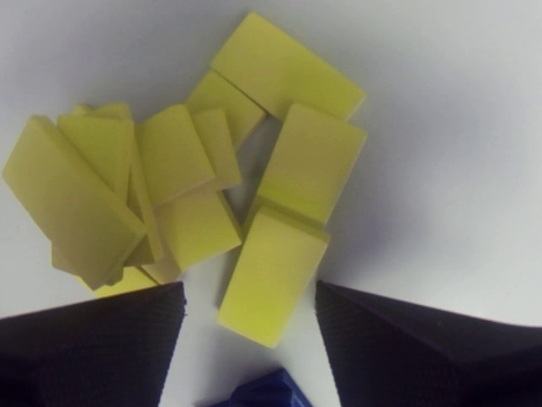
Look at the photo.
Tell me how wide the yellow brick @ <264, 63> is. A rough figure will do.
Best guess: 2 cm.
